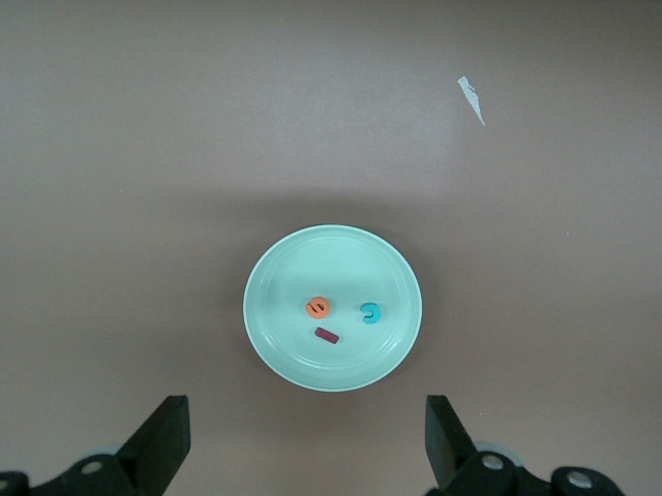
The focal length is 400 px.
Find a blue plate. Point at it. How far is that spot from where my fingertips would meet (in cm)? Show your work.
Where the fingertips would meet: at (309, 403), depth ≈ 16.4 cm
Blue plate: at (343, 264), depth ≈ 45.4 cm
Forward = object depth - fingertip depth = 45.4 - 16.4 = 29.0 cm
Right of the fingertips ≈ 2.1 cm
Down from the fingertips ≈ -4.9 cm
Total distance = √(forward² + right² + down²) = √(29.0² + 2.1² + (-4.9)²) = 29.5 cm
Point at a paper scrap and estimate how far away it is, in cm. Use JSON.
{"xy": [462, 82], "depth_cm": 41.3}
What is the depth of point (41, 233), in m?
0.452
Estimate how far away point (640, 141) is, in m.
0.426
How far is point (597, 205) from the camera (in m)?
0.442
